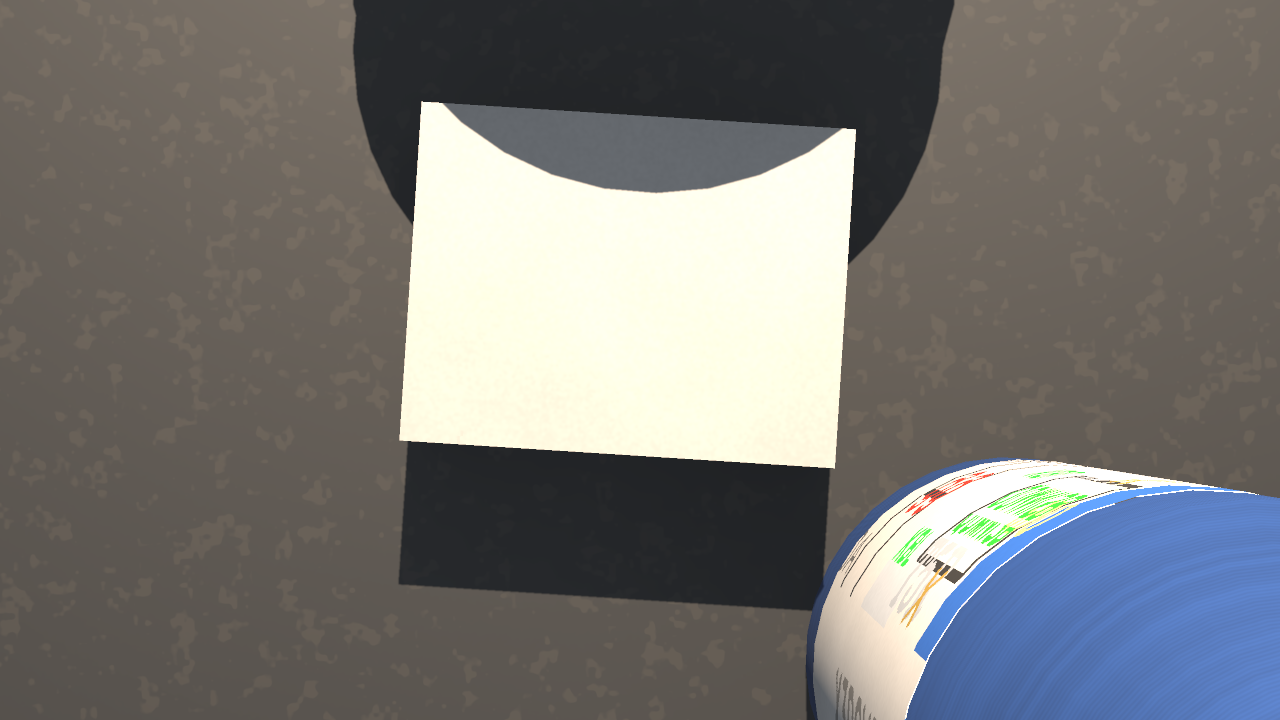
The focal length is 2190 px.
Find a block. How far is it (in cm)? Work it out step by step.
Position in the image: (627, 285)
Edge pixels: (410, 271), (844, 298)
Size in the image = √((844 - 410)² + (298 - 271)²) = 435 px
Physical size ≈ 6.0 cm
Distance from the camera = focal length × physical size / size in the image = 2190 × 6.0 / 435 = 30.2 cm
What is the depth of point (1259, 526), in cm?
19.1
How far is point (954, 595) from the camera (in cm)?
22.2
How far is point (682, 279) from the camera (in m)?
0.30
